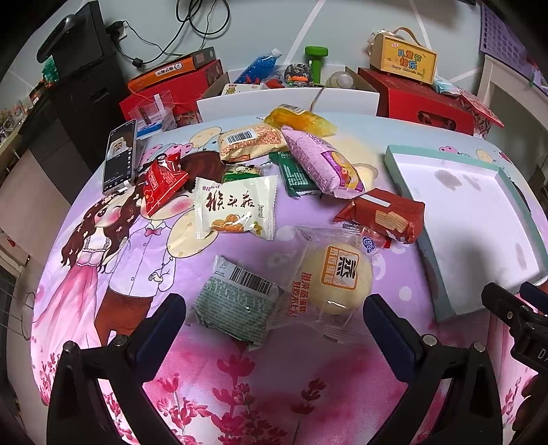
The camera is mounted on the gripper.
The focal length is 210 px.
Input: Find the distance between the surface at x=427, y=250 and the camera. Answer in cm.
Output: ~16.4 centimetres
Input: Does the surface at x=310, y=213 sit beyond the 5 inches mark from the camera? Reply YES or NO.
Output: YES
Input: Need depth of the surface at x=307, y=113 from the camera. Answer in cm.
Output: ~27.3 centimetres
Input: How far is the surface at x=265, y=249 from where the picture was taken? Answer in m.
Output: ~0.202 metres
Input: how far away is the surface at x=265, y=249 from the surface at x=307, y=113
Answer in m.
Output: ~0.215 metres
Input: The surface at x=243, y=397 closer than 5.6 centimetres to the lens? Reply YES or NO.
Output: NO
